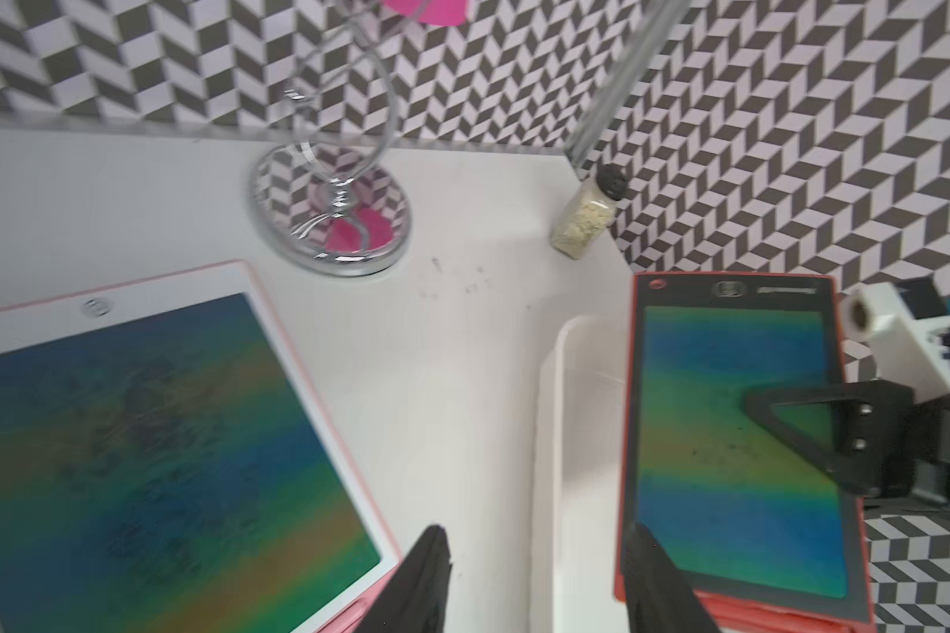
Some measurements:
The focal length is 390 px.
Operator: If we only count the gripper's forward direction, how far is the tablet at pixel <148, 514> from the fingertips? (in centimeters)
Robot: Looks like 10.7 centimeters.
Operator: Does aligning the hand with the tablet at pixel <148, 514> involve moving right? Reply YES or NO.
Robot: NO
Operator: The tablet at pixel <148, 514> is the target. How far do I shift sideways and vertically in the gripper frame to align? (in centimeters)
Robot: Go 22.5 centimeters left and 11.9 centimeters down.
